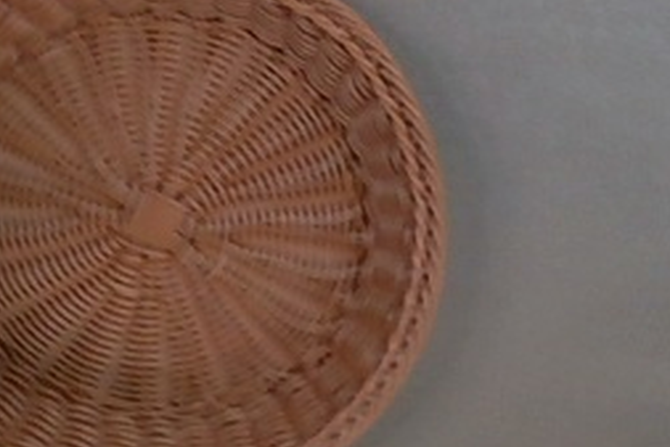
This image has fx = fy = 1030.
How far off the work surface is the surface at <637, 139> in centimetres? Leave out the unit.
0.0

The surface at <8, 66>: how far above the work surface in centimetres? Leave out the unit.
2.1

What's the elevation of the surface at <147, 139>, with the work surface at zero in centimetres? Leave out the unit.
1.5

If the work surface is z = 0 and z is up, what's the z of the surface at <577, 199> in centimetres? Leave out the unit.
0.0

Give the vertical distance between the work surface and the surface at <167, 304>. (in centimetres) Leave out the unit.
1.6

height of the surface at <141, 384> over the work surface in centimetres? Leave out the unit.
1.7

